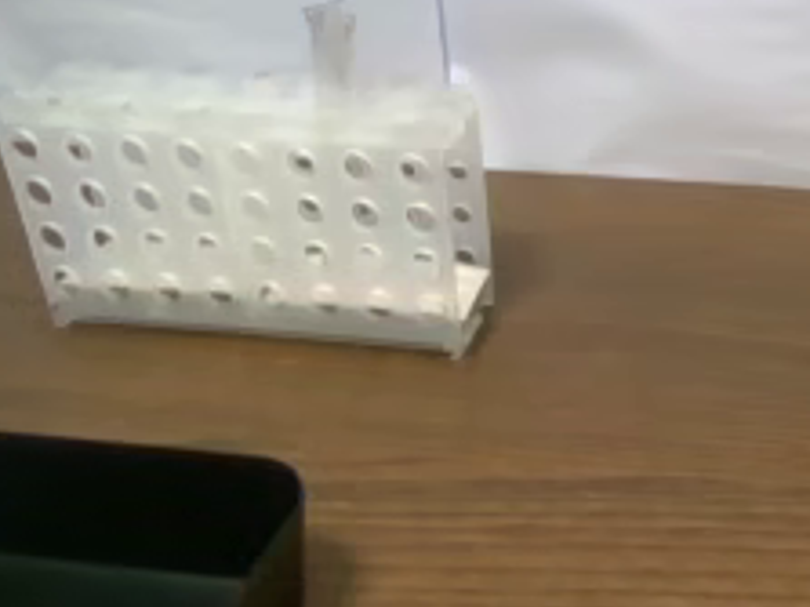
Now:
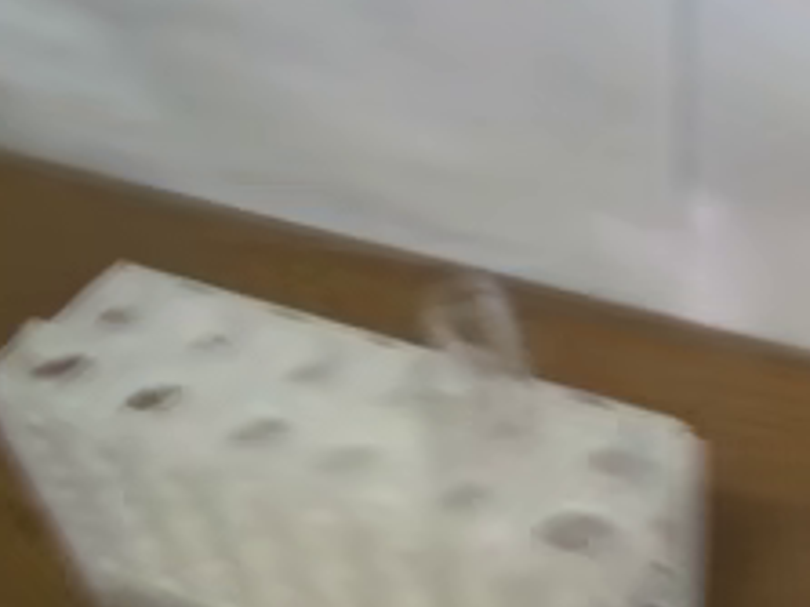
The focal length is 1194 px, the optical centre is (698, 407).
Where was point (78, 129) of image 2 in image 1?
out of view
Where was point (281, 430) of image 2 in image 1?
[203, 111]
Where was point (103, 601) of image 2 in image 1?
[64, 314]
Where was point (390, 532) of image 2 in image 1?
[289, 147]
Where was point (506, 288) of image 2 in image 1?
hidden
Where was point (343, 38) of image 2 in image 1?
out of view
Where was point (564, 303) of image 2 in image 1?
hidden
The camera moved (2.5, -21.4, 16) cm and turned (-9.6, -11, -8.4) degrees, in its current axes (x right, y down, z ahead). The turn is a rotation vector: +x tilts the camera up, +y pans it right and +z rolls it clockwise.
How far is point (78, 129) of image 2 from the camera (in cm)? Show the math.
Match in image 1: out of view, so can't triangulate
Estimated depth ~ 52.4 cm
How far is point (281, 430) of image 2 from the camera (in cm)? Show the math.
Match in image 1: (203, 111)
Lens distortion: small
Without the rotation = (203, 111) rotated by (9.6, 11, 8.4) degrees = (495, -143)
Disparity in y = -143 - 430 = -573 px
Pixels from centre = -143 - 407 = -550 px
Depth = (focal length * move down - pixels from centre * move ahead) / disparity = (1194 * (-21.4) - (-550) * 16) / (-573) = (-25551.6 - (-8800)) / (-573) = -16751.6 / (-573) = 29.2 cm
